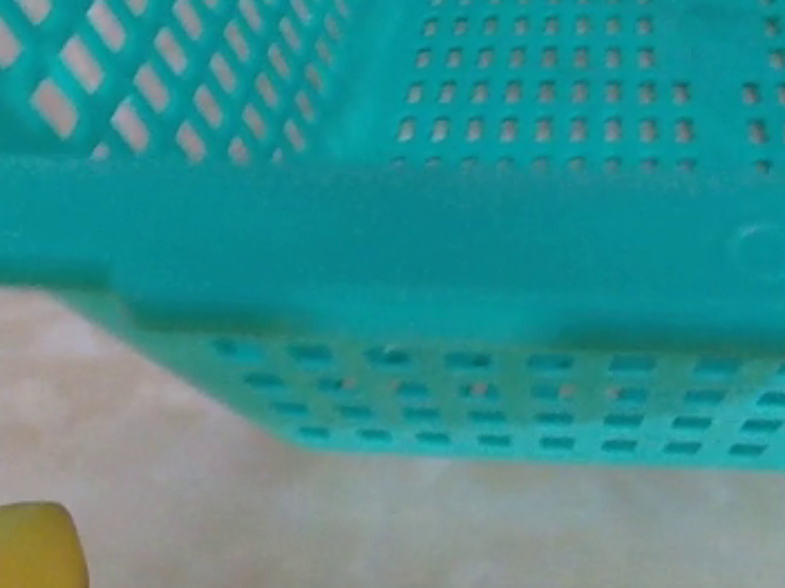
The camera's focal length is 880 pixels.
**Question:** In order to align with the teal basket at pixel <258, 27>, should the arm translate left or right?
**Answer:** left

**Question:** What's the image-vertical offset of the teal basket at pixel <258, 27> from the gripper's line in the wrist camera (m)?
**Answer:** up: 0.027 meters

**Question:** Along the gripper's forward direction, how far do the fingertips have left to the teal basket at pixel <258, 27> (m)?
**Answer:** 0.128 meters

